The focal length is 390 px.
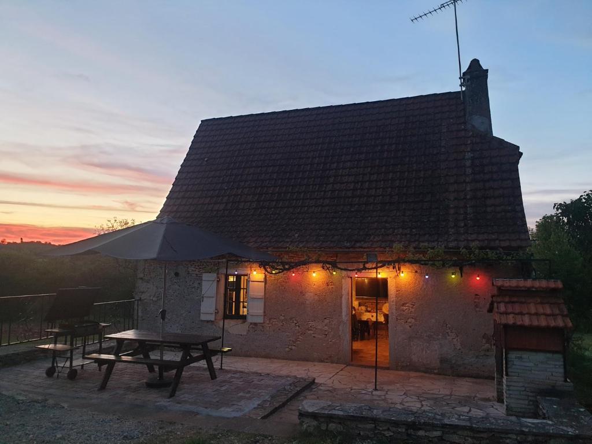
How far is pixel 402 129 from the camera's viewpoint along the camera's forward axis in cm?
1135

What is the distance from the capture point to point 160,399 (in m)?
6.19

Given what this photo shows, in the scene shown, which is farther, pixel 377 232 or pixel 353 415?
pixel 377 232

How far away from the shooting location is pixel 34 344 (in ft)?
28.9

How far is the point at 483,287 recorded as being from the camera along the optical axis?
8.30 metres

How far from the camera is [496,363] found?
636 cm

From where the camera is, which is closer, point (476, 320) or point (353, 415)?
point (353, 415)

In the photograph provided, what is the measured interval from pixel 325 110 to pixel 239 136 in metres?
3.08

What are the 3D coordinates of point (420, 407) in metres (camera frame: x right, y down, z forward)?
(1.99, 2.97, 6.25)

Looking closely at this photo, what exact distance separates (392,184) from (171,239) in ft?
19.3

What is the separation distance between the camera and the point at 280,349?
32.0 feet

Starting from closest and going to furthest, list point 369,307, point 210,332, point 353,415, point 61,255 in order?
point 353,415
point 61,255
point 210,332
point 369,307

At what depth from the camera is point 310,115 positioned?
13148mm

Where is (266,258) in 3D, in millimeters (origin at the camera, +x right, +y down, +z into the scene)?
(-631, 793, 8438)

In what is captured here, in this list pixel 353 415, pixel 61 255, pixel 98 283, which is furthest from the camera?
pixel 98 283

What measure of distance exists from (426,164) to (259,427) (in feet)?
25.3

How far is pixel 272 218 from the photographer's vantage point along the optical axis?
10.5m

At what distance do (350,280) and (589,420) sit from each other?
17.8ft

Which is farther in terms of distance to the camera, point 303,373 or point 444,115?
point 444,115

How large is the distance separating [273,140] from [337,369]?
743 cm

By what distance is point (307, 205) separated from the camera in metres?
10.5

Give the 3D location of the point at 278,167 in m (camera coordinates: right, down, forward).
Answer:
(-0.54, -1.67, 11.91)

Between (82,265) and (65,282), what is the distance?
1.46 m
